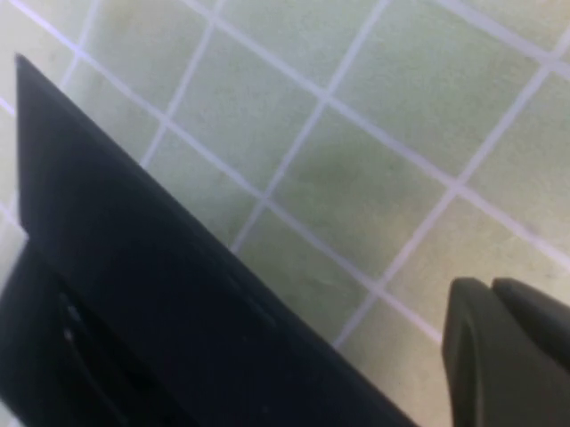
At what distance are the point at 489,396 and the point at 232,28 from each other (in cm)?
14.8

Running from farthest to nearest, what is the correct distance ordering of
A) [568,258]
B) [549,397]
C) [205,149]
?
[205,149] > [568,258] > [549,397]

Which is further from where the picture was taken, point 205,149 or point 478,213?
point 205,149

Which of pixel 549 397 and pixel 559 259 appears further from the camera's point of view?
pixel 559 259

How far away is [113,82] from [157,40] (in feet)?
0.079

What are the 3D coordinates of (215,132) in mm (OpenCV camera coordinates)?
(-24, -32, 188)

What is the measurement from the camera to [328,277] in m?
0.175

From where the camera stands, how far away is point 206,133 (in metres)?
0.189

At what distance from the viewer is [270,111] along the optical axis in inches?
7.05

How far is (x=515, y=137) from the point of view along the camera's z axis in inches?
5.90

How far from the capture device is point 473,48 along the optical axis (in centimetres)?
15.2

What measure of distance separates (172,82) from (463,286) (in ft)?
0.423

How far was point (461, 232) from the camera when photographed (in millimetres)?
157

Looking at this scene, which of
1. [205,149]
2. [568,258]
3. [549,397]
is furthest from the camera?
[205,149]

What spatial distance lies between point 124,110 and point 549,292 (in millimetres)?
156

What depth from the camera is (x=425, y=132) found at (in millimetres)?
159

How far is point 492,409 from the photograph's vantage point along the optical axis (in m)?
0.069

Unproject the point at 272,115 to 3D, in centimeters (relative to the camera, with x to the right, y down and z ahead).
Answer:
(-0.4, -3.7, 17.9)

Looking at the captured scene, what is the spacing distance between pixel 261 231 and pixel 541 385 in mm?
119

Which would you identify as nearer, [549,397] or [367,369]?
[549,397]

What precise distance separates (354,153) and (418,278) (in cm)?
4.3

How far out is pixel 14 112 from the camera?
22.8 centimetres

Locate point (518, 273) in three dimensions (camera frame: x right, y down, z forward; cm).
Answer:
(6.6, 1.4, 15.3)
